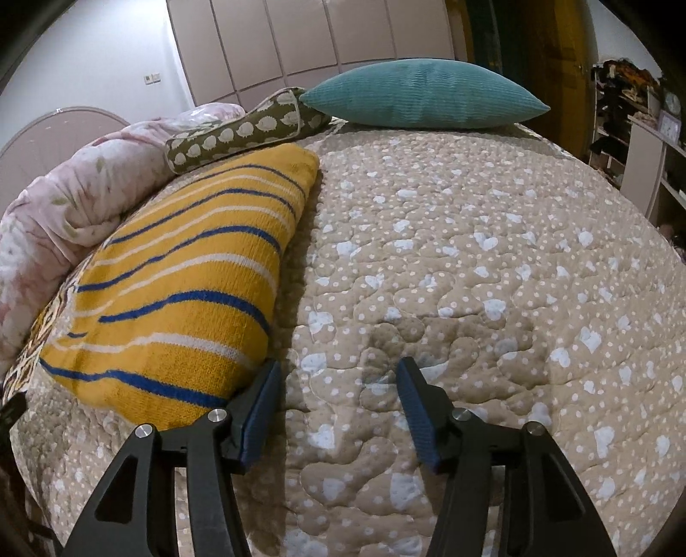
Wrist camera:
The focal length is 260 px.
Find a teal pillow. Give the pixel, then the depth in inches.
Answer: (425, 94), 13 in
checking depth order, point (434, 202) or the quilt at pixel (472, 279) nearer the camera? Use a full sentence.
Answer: Between point (434, 202) and the quilt at pixel (472, 279), the lens is nearest to the quilt at pixel (472, 279).
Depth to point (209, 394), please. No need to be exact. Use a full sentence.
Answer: Point (209, 394) has a depth from the camera of 3 in.
